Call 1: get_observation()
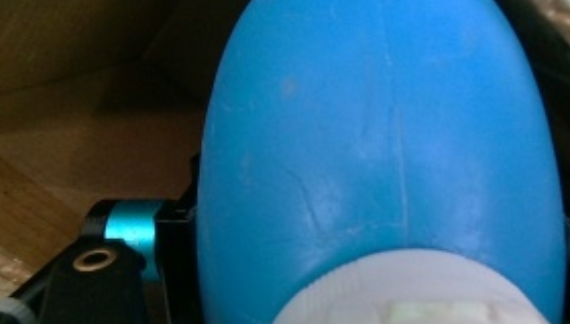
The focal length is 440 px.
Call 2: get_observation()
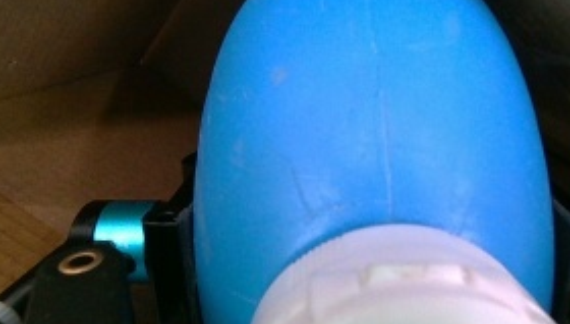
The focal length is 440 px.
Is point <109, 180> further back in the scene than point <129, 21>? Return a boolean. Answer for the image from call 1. false
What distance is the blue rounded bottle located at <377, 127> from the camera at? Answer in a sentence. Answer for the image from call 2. Along the camera's viewing axis, the blue rounded bottle located at <377, 127> is 62 mm out.
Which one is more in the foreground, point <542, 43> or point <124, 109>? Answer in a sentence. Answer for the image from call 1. Between point <542, 43> and point <124, 109>, the lens is nearest to point <542, 43>.
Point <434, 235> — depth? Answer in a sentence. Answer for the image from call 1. The depth of point <434, 235> is 64 mm.
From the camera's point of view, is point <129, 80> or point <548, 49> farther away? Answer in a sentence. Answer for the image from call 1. When point <548, 49> and point <129, 80> are compared by camera distance, the farther is point <129, 80>.
